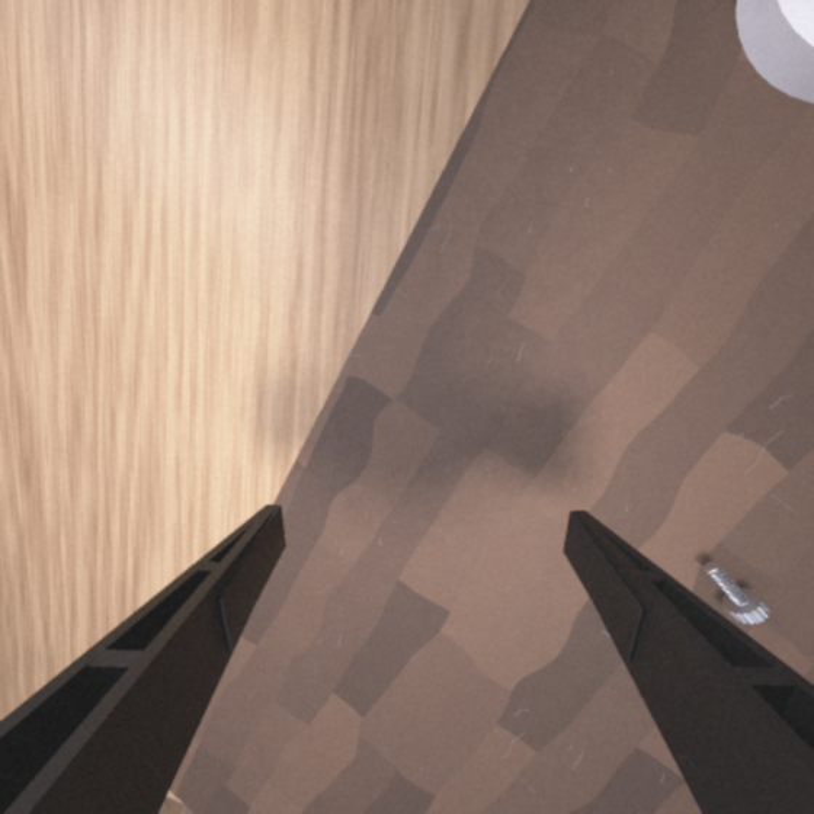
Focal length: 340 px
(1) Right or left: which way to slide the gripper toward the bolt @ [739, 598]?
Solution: Right, that's it.
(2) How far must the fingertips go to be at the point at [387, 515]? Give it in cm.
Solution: 9.0 centimeters from the fingertips.
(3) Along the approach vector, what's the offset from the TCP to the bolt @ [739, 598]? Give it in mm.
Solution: About 29 millimeters.
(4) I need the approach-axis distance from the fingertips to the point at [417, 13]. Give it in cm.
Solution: Around 12.0 centimeters forward.
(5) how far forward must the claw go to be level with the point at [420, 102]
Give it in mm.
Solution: 112 millimeters.
